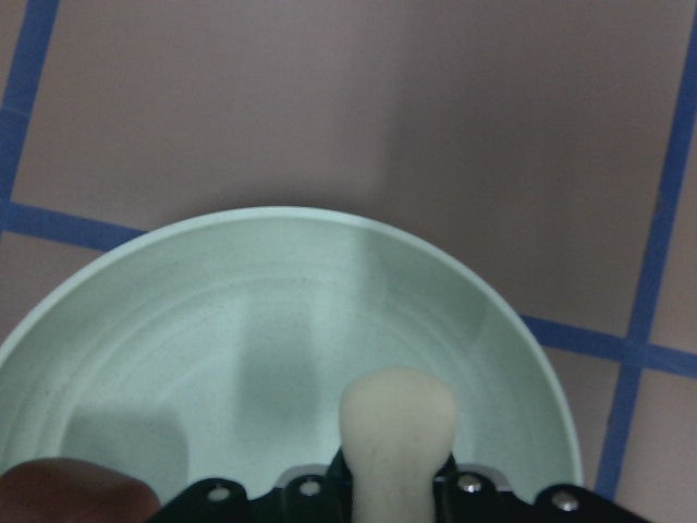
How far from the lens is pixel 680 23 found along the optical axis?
0.200 metres

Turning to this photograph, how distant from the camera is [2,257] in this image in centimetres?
16.6

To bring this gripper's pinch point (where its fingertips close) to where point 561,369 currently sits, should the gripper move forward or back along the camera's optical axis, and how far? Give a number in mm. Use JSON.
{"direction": "forward", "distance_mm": 35}

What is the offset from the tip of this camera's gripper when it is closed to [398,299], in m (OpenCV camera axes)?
(0.004, -0.045, 0.016)

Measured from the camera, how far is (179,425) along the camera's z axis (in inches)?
6.71

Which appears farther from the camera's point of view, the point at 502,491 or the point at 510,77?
the point at 510,77

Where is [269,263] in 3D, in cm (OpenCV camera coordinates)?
(-2.8, 0.1, 16.9)

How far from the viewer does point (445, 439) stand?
0.454 feet

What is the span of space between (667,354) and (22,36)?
26.4 cm

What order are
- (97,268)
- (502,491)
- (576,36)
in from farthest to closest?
(576,36)
(97,268)
(502,491)

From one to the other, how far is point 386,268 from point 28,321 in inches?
4.22

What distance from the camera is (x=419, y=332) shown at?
0.590 ft

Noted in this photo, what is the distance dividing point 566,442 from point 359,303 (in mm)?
83

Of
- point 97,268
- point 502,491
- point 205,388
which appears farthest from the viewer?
point 205,388

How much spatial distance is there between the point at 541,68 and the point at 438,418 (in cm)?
13.8

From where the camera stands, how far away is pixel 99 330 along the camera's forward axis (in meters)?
0.158

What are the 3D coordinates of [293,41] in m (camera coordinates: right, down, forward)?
(-0.021, -0.078, 0.179)

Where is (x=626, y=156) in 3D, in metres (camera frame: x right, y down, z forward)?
(0.108, -0.041, 0.198)

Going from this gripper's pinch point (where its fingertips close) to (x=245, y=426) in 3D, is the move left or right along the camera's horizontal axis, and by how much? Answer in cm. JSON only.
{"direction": "left", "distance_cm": 4.9}

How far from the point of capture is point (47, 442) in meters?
0.160

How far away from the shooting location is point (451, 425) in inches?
5.62

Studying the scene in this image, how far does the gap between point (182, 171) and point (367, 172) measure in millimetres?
65

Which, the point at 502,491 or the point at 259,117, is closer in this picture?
the point at 502,491

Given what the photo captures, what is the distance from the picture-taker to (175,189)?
0.174 m

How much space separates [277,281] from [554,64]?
134 mm

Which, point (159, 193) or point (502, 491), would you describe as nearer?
point (502, 491)

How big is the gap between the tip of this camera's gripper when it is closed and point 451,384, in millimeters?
35
